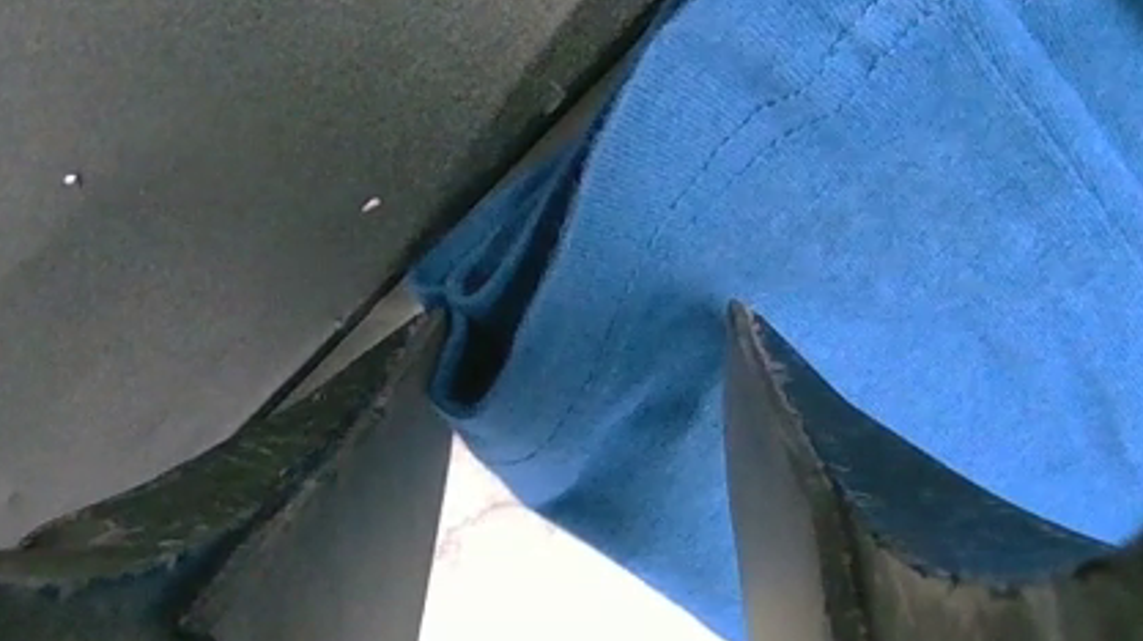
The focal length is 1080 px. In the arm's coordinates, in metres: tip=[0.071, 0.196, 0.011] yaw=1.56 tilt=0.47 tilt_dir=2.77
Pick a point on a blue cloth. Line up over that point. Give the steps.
Blue cloth: at (1073, 124)
Where the gripper would land: (583, 333)
Gap right in the picture ≈ 0.064 m
Gap up in the picture ≈ 0.029 m
Picture right, in the arm's axes = (cos(yaw), sin(yaw)) = (cos(1.56), sin(1.56)) = (0.011, 1.000)
Picture up, in the arm's axes = (-sin(yaw), cos(yaw)) = (-1.000, 0.011)
Move = gap right · picture right + gap up · picture up = 0.064 · (0.011, 1.000) + 0.029 · (-1.000, 0.011) = (-0.028, 0.064) m
Target = tip + move = (0.071, 0.196) + (-0.028, 0.064) = (0.043, 0.260) m
Length of the move = √((-0.028)² + 0.064²) = 0.070 m
Lined up already (within 0.02 m)? 0.070 ≥ 0.02, so no
